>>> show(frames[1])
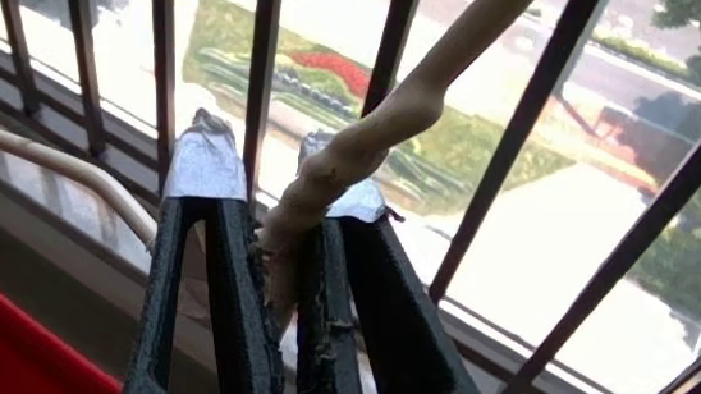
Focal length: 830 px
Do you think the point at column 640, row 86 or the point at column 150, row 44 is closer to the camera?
point at column 640, row 86

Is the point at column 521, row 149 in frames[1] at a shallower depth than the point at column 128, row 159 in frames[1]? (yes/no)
Yes.

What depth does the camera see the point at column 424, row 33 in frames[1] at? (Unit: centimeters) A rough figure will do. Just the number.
78

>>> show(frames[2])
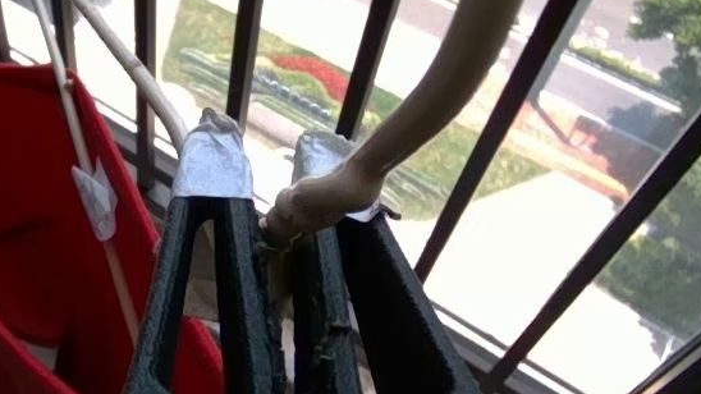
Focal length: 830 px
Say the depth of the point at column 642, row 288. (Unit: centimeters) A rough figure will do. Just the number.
88

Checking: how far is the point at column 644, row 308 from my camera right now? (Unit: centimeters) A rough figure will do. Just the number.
90

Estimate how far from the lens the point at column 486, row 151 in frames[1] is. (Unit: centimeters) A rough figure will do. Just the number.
84

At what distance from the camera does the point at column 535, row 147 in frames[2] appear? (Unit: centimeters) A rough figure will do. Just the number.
79

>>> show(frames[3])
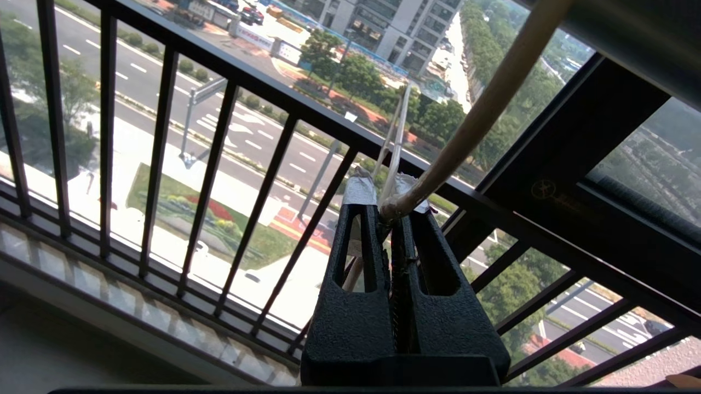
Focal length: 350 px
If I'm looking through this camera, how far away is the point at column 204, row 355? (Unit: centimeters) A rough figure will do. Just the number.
125

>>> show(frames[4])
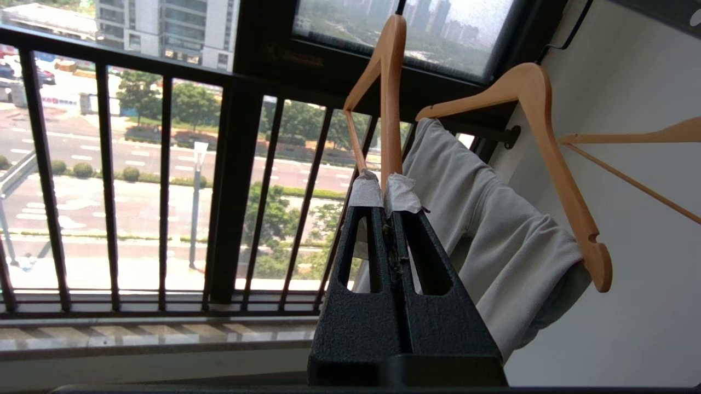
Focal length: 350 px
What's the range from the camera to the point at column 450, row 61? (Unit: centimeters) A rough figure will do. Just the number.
101

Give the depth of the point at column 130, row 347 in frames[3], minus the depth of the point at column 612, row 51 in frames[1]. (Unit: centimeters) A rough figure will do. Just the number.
51

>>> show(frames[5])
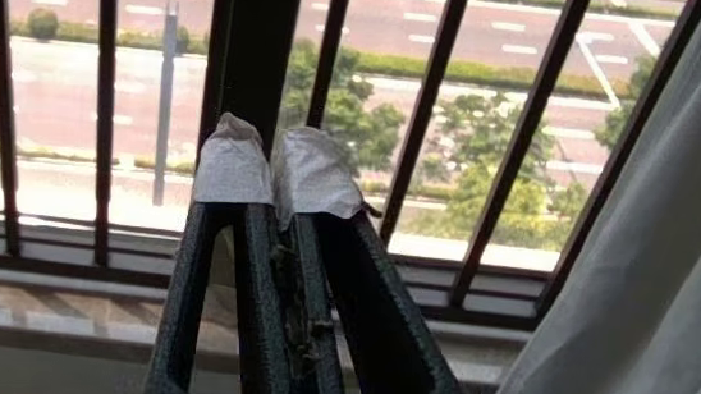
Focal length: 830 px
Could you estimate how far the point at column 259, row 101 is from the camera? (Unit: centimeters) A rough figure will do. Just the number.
107

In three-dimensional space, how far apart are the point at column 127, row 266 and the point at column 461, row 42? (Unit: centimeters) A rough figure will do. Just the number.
56

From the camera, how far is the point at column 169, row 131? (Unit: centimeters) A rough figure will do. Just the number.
115

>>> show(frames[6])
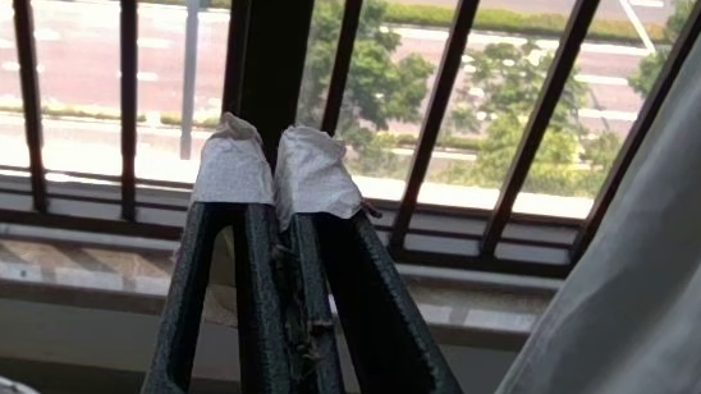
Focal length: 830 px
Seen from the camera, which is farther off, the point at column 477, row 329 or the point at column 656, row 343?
point at column 477, row 329

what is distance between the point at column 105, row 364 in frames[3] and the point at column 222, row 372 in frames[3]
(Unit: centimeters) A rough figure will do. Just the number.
37

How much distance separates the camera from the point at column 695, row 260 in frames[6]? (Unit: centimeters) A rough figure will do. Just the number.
67

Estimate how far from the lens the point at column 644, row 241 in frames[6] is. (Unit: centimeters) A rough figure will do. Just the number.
70

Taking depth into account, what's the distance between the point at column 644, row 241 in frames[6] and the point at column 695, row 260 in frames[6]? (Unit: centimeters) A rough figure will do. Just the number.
4

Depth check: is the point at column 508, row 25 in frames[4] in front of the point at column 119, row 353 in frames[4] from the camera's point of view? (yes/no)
Yes.

